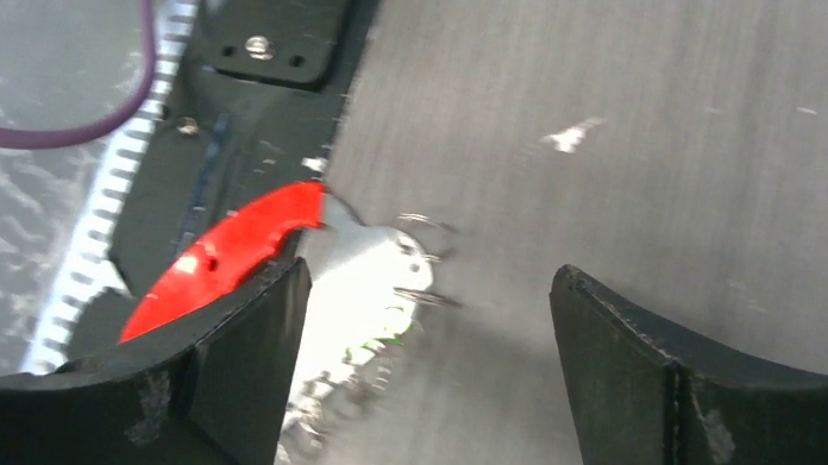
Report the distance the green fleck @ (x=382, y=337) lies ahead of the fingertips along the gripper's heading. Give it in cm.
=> Close to 1.2 cm.
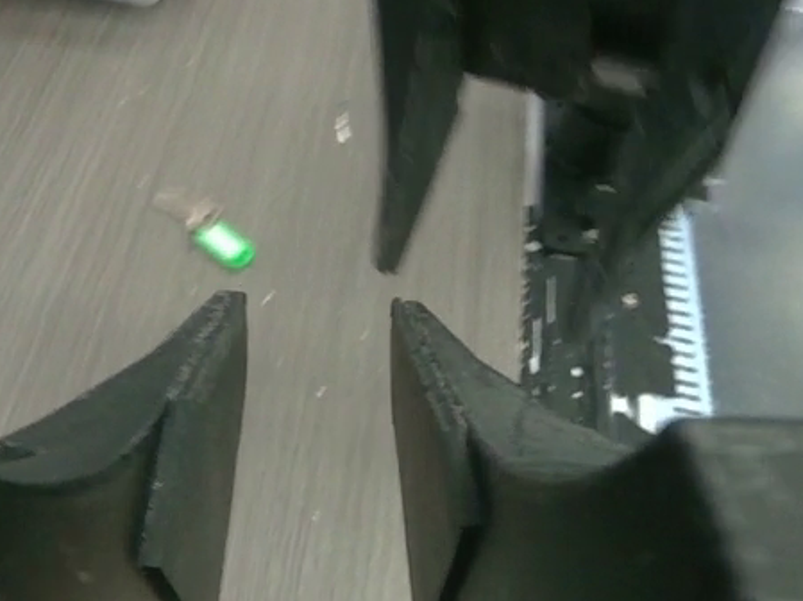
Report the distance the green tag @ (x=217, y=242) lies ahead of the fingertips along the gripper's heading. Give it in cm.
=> Close to 25.9 cm.
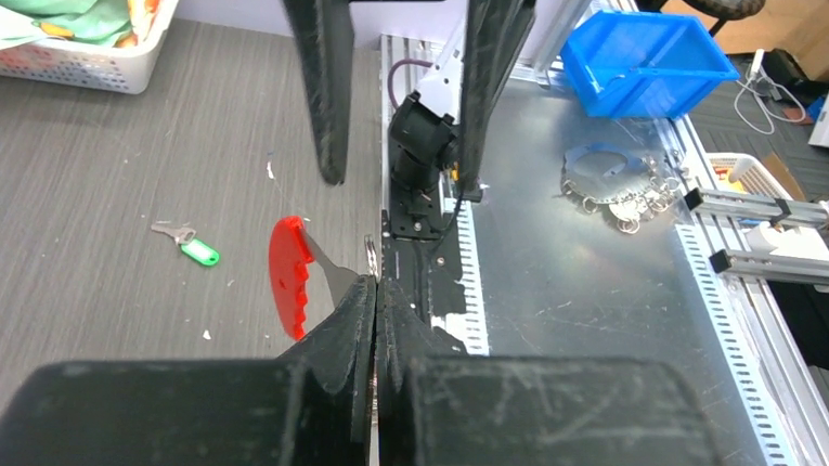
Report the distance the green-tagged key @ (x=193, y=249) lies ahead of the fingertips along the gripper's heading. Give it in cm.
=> Close to 25.0 cm.
